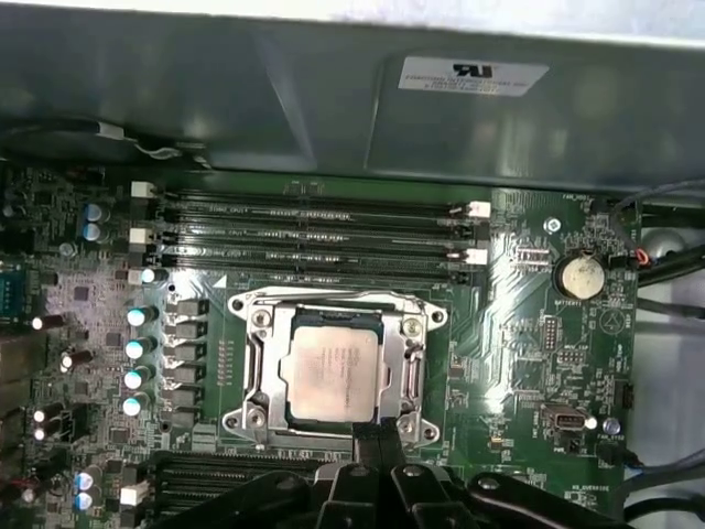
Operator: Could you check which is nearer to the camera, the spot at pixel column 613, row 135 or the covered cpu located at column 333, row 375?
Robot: Should be the spot at pixel column 613, row 135.
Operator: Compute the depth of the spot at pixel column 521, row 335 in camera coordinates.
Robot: It's roughly 20.8 centimetres from the lens.
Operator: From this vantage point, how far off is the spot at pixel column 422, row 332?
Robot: It's 20.2 centimetres away.
